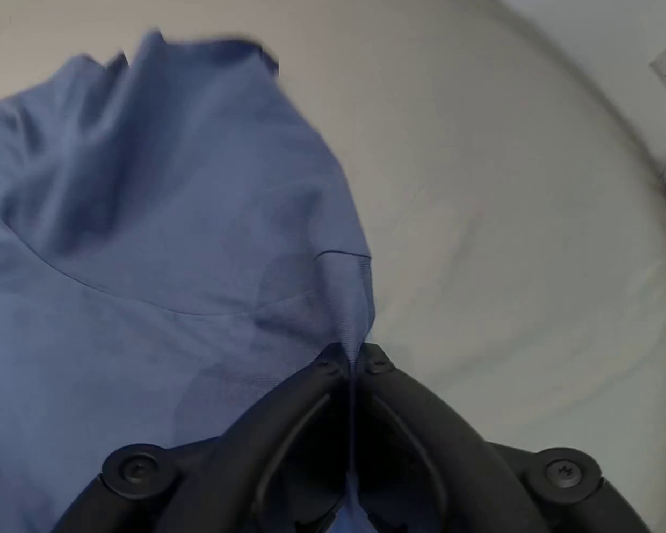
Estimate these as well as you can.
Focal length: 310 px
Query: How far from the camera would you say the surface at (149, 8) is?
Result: 181 millimetres from the camera.
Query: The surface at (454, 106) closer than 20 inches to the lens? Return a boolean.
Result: True
